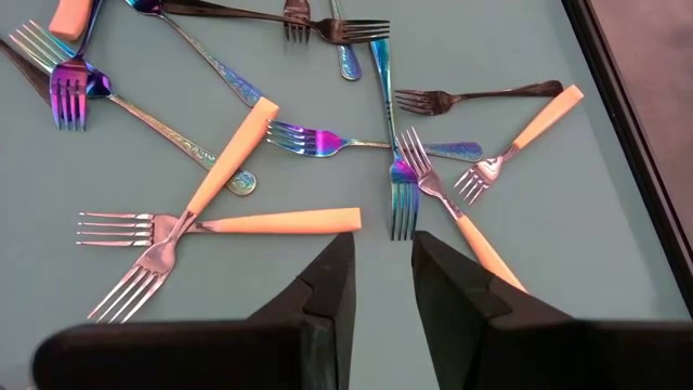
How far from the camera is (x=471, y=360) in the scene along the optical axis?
0.216 ft

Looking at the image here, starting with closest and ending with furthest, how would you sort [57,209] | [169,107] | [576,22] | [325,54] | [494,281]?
[494,281] → [57,209] → [169,107] → [325,54] → [576,22]

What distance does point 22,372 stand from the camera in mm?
225

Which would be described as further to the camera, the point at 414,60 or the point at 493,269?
the point at 414,60

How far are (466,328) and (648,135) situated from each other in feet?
1.469

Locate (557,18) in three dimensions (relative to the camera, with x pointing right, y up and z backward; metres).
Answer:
(0.255, 0.210, -0.415)

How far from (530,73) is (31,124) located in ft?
1.529

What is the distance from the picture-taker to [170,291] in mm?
254

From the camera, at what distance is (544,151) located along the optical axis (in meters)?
0.358

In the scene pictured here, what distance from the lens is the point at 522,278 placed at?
0.315 metres

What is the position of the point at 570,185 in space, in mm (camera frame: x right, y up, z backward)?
(229, 9, -353)

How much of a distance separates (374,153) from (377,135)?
0.018m

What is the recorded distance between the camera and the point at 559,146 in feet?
1.193

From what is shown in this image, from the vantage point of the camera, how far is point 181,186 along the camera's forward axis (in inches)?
10.83

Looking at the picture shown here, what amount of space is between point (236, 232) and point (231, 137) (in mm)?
82

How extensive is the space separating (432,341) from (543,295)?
28.3cm

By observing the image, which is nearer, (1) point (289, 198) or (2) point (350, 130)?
(1) point (289, 198)

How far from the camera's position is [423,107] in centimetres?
33.9

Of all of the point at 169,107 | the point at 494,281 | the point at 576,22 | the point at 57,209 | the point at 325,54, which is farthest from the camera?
the point at 576,22

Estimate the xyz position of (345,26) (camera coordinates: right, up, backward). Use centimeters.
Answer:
(0.2, 16.5, -34.2)

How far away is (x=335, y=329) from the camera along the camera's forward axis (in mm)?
64

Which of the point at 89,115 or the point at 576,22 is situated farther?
the point at 576,22

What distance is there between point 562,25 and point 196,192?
450 millimetres
